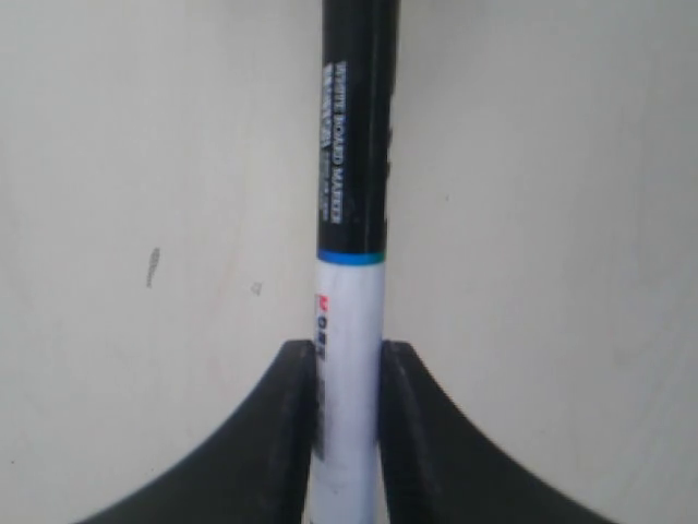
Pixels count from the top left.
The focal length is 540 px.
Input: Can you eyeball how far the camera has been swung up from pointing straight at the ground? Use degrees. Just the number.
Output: 22
